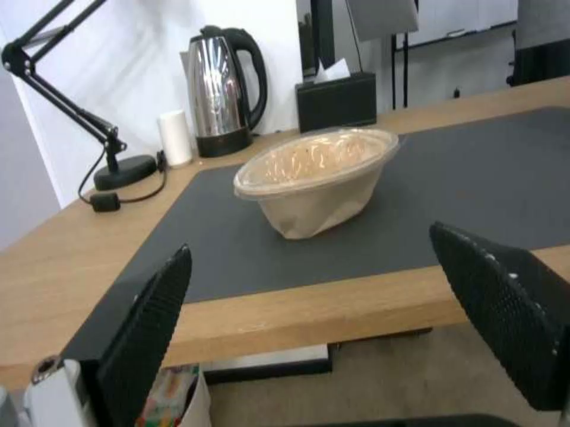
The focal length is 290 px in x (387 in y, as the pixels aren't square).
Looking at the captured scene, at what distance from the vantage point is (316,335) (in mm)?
238

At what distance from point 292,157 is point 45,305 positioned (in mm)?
331

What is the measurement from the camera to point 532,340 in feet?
0.233

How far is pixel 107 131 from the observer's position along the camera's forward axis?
67.5cm

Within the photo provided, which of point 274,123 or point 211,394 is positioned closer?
point 274,123

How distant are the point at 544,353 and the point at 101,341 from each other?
110 millimetres

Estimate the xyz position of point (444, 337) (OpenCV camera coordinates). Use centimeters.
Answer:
(65.8, 37.5, 117.8)

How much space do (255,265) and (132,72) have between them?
729 millimetres

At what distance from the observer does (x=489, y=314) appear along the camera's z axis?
0.279 ft

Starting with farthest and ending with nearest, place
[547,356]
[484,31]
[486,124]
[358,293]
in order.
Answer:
[484,31] → [486,124] → [358,293] → [547,356]

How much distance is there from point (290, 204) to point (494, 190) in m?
0.265

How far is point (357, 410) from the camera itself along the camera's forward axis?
1.003m

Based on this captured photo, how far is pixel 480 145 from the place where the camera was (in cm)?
49.0

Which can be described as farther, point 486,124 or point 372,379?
point 372,379

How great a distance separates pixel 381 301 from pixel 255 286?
0.120 meters

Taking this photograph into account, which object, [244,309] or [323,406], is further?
[323,406]

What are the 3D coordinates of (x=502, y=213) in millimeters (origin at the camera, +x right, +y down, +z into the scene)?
(239, -2, 314)

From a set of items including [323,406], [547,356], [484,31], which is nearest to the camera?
[547,356]

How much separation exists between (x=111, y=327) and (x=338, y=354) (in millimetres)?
1220

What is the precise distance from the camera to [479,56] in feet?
8.682

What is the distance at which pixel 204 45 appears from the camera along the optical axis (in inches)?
26.53

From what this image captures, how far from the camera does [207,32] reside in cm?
68.5

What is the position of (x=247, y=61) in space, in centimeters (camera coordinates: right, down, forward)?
(-10.0, -31.5, 77.4)
